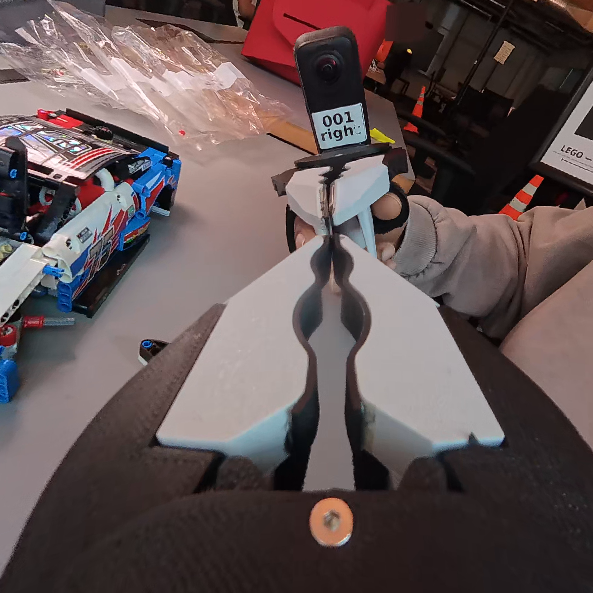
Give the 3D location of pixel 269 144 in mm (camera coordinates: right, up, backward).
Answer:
(-42, 263, -621)

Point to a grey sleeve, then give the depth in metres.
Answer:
(488, 261), 0.362 metres

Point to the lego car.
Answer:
(35, 209)

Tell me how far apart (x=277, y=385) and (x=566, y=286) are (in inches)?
12.88

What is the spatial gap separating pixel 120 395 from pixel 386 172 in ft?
0.560

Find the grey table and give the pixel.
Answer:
[205, 261]

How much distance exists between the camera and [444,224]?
34.4cm

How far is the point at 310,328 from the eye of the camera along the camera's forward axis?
0.361ft

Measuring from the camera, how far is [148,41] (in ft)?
1.782

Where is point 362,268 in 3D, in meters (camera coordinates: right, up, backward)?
(0.021, 0.009, -0.110)

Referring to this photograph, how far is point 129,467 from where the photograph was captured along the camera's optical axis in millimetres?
66

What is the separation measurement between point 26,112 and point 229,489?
50.4 centimetres

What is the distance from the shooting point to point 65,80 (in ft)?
1.570

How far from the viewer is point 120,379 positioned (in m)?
0.224

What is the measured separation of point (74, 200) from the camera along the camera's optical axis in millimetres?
232

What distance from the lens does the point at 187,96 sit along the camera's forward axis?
19.88 inches
